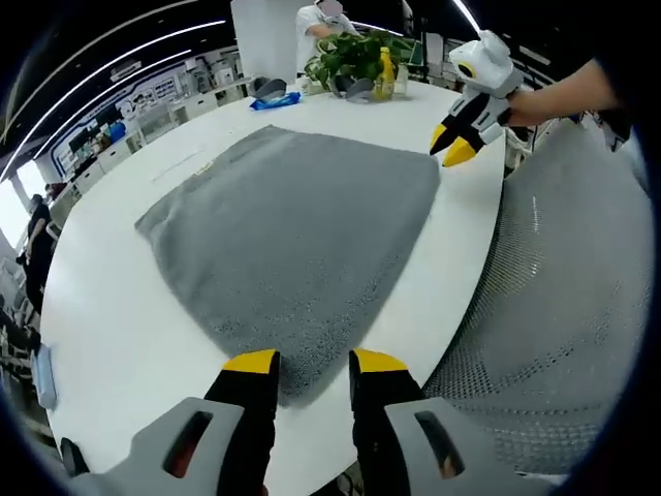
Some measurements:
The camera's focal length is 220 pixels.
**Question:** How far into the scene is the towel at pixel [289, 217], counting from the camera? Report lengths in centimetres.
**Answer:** 22.9cm

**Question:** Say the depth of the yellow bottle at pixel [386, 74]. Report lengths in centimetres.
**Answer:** 54.7cm

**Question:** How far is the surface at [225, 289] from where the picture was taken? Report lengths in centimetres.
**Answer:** 17.7cm

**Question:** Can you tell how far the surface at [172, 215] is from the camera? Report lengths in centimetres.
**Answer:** 26.2cm

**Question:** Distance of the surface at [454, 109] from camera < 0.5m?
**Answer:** yes

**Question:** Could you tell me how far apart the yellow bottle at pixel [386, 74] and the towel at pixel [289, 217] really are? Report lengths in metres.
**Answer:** 0.700m

